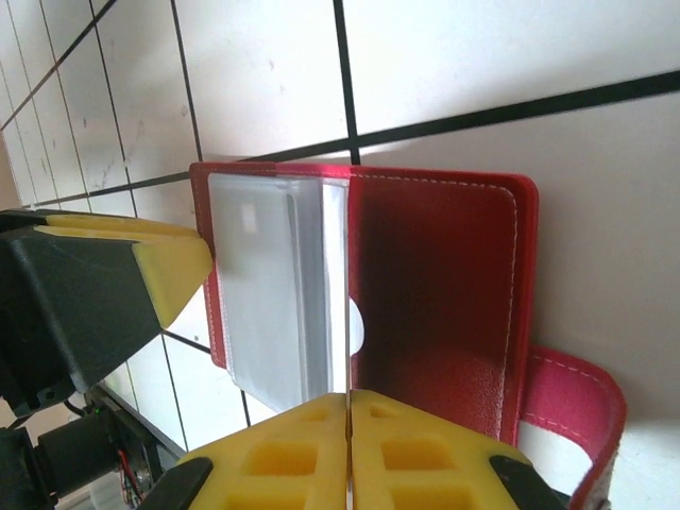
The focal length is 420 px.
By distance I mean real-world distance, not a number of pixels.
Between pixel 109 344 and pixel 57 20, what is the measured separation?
275 millimetres

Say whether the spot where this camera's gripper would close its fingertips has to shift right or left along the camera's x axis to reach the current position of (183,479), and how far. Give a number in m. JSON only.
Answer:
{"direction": "left", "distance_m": 0.024}

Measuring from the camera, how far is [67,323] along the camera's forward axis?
143 millimetres

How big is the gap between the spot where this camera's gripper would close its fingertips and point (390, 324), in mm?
40

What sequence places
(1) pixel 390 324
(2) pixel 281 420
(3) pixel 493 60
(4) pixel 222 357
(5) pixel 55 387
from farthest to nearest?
(4) pixel 222 357 > (5) pixel 55 387 > (1) pixel 390 324 > (3) pixel 493 60 > (2) pixel 281 420

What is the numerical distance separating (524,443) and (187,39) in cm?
20.4

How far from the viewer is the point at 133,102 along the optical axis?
241 mm

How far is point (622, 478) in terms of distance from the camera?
99mm

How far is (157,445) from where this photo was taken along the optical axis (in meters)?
0.364

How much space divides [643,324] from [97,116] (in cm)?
32.5

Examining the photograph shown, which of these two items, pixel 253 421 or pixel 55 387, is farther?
pixel 253 421

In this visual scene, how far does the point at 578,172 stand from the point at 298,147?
9.3cm

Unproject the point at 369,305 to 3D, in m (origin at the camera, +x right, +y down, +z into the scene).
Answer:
(0.009, 0.014, 0.132)

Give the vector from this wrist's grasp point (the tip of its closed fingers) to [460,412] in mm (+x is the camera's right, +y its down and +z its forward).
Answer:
(31, 8, 23)

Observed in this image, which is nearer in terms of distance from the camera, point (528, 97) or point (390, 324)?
point (528, 97)

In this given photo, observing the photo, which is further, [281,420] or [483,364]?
[483,364]

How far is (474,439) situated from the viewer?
2.65 inches

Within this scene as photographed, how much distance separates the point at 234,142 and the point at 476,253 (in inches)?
4.72

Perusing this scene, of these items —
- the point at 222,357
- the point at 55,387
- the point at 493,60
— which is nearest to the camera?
the point at 493,60

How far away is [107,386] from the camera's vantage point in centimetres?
44.9

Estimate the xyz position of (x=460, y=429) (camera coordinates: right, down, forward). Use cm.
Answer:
(2.1, 2.9, 7.1)

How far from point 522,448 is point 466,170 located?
78mm

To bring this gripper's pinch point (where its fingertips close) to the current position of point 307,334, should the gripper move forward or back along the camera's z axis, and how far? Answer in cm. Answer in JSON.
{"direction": "forward", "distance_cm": 5.8}

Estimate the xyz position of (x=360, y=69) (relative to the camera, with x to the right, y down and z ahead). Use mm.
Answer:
(6, -57, 125)

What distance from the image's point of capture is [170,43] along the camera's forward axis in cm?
19.7

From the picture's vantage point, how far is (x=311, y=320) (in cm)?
14.9

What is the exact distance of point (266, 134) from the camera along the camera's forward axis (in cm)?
16.2
